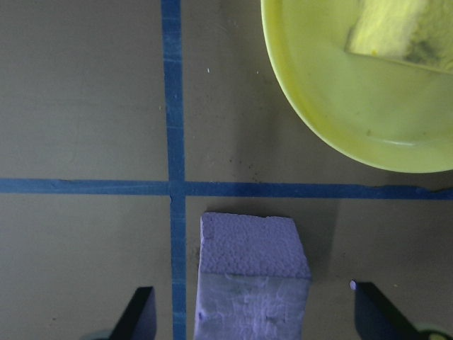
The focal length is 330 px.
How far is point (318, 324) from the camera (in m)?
0.252
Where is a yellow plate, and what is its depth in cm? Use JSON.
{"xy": [381, 111], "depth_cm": 18.8}
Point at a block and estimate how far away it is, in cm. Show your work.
Location: (255, 276)
Endpoints: (198, 275), (309, 282)
Size in the image = √((309 − 198)² + (282 − 275)²) = 111 px
True size ≈ 5.5 cm
Depth = focal length × true size ÷ size in the image = 330 × 5.5 ÷ 111 = 16.4 cm
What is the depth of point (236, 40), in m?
0.176
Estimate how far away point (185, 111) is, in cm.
18.9
